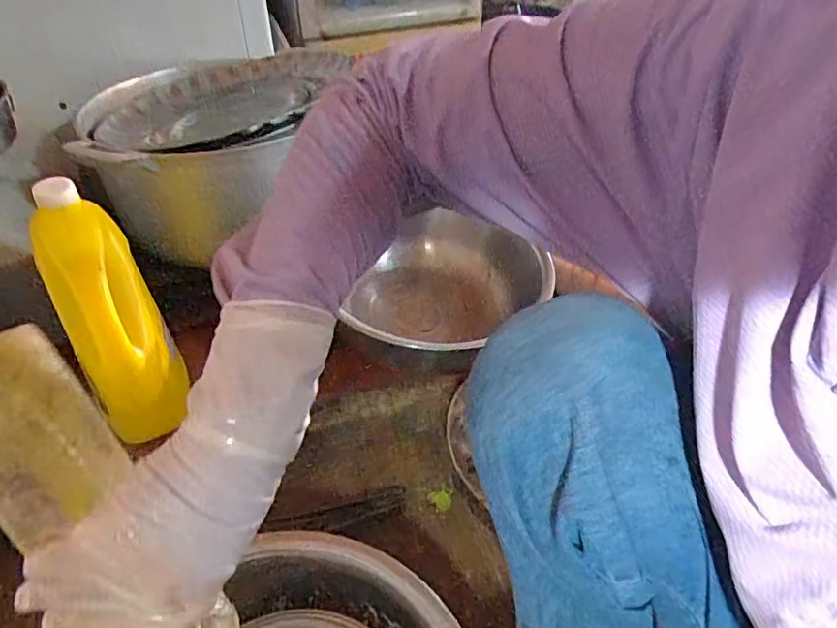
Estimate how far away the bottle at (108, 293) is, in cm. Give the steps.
Edge pixels: (44, 178), (165, 435)
Real size ≈ 33.9 cm
Apparent size = sqrt((165 - 44)^2 + (435 - 178)^2) = 284 px
Focal length ≈ 570 px
Distance = focal length * real size / apparent size = 570 * 33.9 / 284 = 68.0 cm
